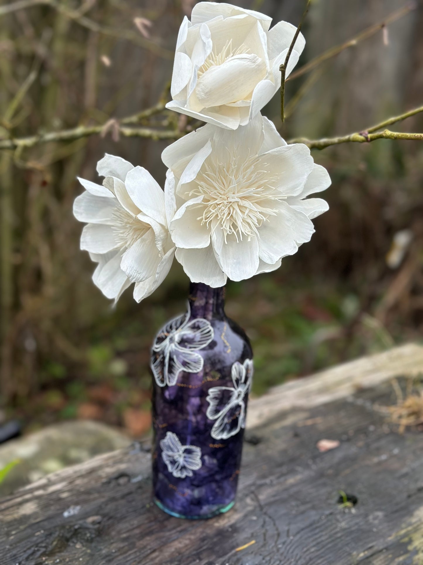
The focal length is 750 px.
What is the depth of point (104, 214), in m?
0.734
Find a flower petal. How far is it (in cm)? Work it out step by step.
Location: (210, 115)
Opposite edges: (166, 105), (239, 120)
Apparent size = sqrt((239 - 166)^2 + (120 - 105)^2) = 75 px
True size: about 6.7 cm
Distance = focal length * true size / apparent size = 750 * 6.7 / 75 = 67.0 cm
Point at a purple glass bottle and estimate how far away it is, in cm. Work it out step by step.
Location: (198, 407)
Opposite edges: (192, 517), (205, 285)
Apparent size = sqrt((205 - 192)^2 + (517 - 285)^2) = 232 px
True size: about 24.1 cm
Distance = focal length * true size / apparent size = 750 * 24.1 / 232 = 77.9 cm
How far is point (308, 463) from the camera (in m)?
0.923
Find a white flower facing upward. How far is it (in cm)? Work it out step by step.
Location: (239, 200)
Opposite edges: (182, 264), (294, 144)
Apparent size = sqrt((294 - 182)^2 + (264 - 144)^2) = 164 px
True size: about 15.0 cm
Distance = focal length * true size / apparent size = 750 * 15.0 / 164 = 68.6 cm
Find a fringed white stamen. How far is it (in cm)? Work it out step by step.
Location: (236, 194)
Opposite edges: (206, 159), (261, 224)
Apparent size = sqrt((261 - 206)^2 + (224 - 159)^2) = 85 px
True size: about 7.8 cm
Distance = focal length * true size / apparent size = 750 * 7.8 / 85 = 68.8 cm
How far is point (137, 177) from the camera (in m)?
0.673
